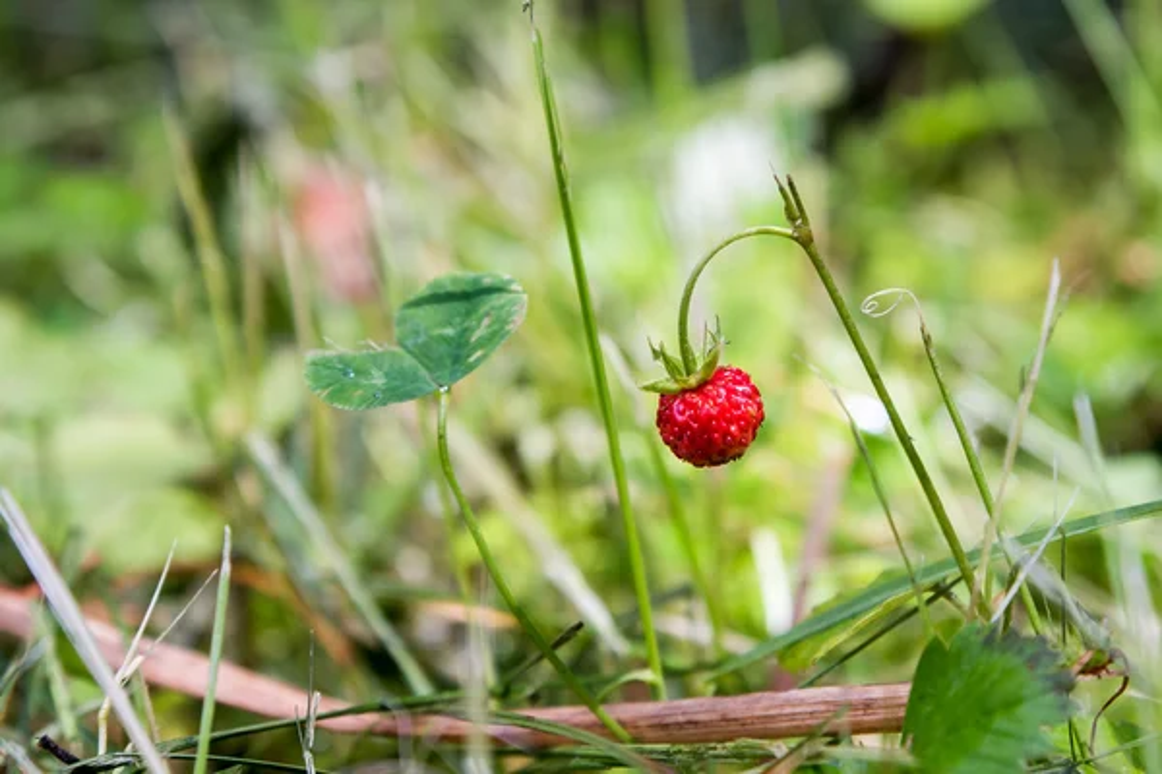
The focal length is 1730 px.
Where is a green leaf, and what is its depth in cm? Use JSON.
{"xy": [366, 378], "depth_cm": 20.5}
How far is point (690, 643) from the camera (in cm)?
25.3
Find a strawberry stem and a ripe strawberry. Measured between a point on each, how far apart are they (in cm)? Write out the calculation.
Strawberry stem: pixel (856, 339), depth ≈ 18.6 cm
Ripe strawberry: pixel (711, 418), depth ≈ 19.2 cm
Gap across the image ≈ 1.8 cm
Depth gap = 19.2 - 18.6 = 0.6 cm
Total distance = √(gap across the image² + depth gap²) = √(1.8² + 0.6²) = 1.9 cm
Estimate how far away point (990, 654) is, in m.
0.180
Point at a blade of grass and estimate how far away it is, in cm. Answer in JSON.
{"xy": [1013, 434], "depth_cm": 19.2}
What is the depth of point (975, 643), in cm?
18.1
